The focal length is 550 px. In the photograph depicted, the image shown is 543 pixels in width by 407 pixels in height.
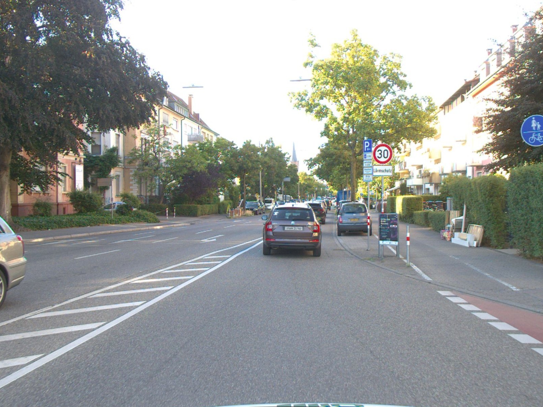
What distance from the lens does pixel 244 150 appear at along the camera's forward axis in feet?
194

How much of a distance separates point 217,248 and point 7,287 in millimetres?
10126

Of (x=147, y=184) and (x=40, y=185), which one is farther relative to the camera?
(x=147, y=184)

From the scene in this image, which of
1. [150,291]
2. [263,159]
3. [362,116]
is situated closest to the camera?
[150,291]

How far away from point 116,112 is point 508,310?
23.6 meters

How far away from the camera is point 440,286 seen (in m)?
10.7

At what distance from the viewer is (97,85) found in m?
27.6

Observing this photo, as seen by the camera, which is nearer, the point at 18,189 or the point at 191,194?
the point at 18,189

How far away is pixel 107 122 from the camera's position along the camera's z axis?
2733 centimetres

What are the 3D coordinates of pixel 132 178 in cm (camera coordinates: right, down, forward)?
(-1360, -231, 5426)

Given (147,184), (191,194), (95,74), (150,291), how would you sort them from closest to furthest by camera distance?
1. (150,291)
2. (95,74)
3. (191,194)
4. (147,184)

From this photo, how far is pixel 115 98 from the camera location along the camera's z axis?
28517mm

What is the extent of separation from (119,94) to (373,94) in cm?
1312

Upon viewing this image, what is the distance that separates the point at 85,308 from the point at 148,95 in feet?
83.7

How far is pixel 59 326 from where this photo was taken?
6870 millimetres

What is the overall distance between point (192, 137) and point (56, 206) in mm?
37034

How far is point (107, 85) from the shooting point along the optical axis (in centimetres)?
2505

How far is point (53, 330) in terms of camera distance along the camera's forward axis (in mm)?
6791

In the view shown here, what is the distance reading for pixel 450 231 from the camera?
2228 centimetres

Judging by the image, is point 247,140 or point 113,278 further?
point 247,140

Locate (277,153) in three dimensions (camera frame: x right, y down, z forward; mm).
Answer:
(815, -6796, 78494)

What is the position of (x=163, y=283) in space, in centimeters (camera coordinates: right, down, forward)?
(-205, 145, 1053)

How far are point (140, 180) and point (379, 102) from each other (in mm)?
31970
